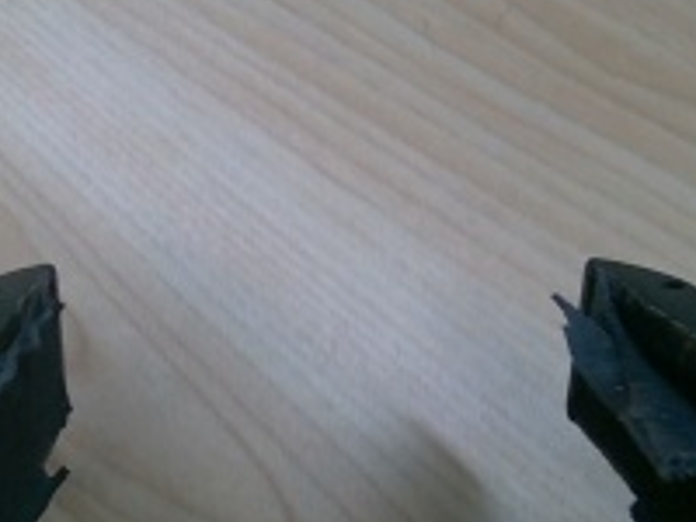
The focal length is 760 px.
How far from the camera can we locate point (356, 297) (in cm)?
13.0

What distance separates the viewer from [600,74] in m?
0.173

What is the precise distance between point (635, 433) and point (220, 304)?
0.220 feet

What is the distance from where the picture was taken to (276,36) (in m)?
0.155

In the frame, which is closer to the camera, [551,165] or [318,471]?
[318,471]

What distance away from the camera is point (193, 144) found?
0.137m

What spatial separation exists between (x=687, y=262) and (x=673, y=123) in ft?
0.116

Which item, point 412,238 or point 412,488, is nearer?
point 412,488

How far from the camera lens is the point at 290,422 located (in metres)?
0.116

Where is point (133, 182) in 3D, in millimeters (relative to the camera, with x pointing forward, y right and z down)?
(129, -38, -14)

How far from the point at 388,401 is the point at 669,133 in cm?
9.2

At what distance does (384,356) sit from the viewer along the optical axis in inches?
4.97

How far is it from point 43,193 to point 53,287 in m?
0.042

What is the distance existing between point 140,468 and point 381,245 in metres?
0.057

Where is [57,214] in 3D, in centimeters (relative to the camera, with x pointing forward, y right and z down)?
(12.3, -4.9, -0.8)

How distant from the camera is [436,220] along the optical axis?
0.142 meters

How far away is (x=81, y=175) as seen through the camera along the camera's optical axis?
0.418ft

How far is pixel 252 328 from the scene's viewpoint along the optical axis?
12.2 centimetres

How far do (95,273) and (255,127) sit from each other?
0.043 m

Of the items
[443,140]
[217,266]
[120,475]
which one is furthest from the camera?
[443,140]

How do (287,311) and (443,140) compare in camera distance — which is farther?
(443,140)

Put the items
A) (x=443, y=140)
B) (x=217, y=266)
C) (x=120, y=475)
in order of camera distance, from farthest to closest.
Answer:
(x=443, y=140) > (x=217, y=266) > (x=120, y=475)

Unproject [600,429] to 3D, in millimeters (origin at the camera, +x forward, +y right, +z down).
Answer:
(87, 27, 19)
